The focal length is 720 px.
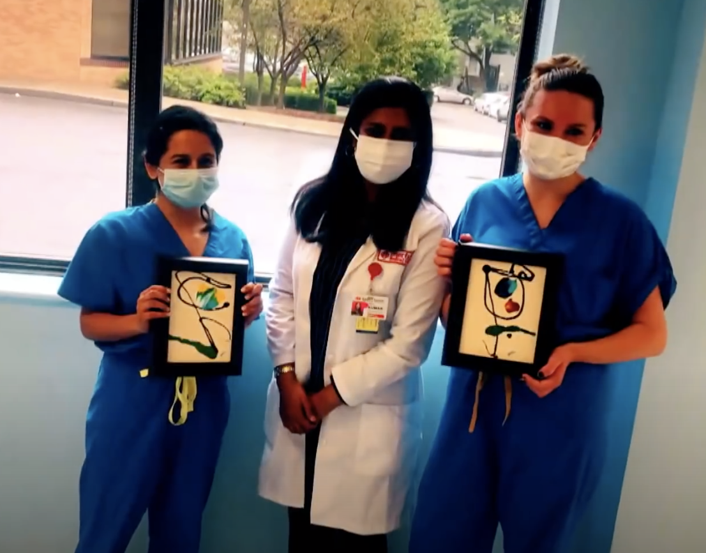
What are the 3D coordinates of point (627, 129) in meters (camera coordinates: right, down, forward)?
(0.64, -0.34, 1.68)

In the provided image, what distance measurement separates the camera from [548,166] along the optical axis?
1314 mm

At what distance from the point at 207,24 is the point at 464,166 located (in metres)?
0.78

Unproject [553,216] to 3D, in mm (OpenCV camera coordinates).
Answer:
(381, -115, 1358)

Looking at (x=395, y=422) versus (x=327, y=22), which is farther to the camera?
(x=327, y=22)

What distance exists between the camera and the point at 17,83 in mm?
1927

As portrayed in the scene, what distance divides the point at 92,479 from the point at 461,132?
1261 millimetres

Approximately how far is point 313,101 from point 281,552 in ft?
3.90

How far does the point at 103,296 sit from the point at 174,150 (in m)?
0.32

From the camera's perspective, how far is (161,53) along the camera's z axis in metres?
1.76

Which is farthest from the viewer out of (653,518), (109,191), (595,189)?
(109,191)

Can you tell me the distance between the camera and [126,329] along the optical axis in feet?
4.48

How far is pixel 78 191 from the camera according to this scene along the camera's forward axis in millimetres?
2033

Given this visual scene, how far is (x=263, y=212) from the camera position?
6.81ft

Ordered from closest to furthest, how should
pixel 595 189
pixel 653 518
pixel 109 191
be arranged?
pixel 595 189 → pixel 653 518 → pixel 109 191

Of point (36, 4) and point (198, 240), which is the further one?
point (36, 4)

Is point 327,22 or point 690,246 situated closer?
point 690,246

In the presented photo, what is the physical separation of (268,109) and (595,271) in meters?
1.01

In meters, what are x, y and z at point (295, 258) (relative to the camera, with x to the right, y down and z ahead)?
(-0.12, -0.04, 1.47)

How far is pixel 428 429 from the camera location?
1808 mm

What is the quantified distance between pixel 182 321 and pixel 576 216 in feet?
2.52

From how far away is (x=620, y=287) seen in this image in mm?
1354

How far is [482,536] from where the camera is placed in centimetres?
144
